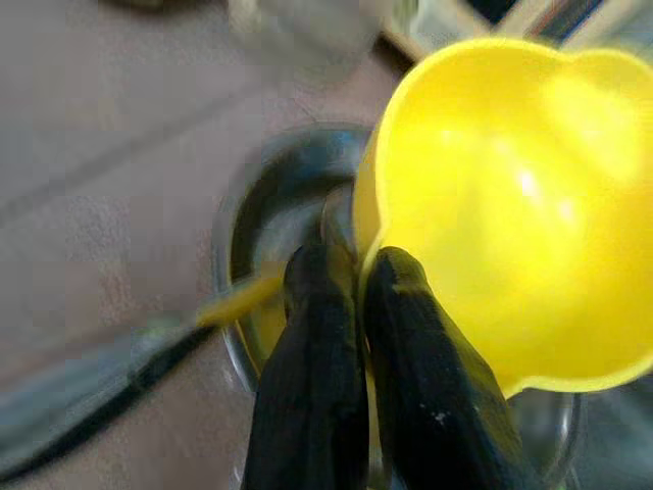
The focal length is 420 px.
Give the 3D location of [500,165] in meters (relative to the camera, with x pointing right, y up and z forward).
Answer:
(0.069, 0.030, 0.161)

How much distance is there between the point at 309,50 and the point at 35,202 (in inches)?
6.14

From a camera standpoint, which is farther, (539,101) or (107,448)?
(539,101)

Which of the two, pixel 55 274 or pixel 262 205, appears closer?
pixel 55 274

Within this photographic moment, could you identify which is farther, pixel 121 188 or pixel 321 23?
pixel 321 23

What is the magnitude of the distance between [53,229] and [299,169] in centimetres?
9.5

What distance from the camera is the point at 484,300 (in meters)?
0.15

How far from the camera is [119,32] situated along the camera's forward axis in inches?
7.91

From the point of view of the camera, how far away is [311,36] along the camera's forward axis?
0.732 ft

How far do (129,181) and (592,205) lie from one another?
0.18 m

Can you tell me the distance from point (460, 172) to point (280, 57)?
0.438 ft

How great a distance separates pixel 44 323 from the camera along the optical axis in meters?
0.13

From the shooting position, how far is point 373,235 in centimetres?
9.1

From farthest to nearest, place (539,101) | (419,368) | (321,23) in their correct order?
(321,23) > (539,101) > (419,368)

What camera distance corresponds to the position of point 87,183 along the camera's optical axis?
0.16 metres

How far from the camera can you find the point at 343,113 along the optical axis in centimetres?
24.5

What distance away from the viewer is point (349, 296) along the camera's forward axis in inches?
2.90

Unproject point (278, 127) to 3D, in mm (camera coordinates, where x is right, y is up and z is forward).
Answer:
(-26, 61, 217)

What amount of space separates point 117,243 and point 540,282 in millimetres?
159

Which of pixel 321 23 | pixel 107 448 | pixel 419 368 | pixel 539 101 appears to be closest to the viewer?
pixel 419 368

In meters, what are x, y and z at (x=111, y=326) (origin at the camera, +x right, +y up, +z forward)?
(-0.072, -0.028, 0.136)

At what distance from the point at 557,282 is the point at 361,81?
17.3 centimetres

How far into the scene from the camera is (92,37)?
0.19 metres
